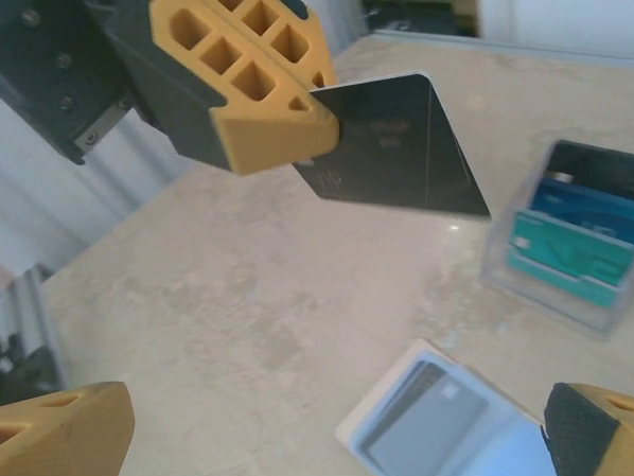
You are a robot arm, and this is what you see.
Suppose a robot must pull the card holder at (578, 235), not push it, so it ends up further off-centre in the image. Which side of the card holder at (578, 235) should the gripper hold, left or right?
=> right
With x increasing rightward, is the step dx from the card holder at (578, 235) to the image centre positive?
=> no
